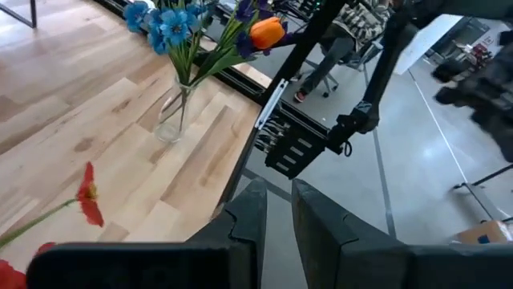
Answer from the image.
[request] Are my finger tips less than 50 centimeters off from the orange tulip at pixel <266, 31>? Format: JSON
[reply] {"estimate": true}
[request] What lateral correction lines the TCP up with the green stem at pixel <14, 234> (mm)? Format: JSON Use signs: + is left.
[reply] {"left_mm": 307}
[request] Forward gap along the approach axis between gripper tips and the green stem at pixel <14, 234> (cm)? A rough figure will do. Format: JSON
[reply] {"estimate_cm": 16}
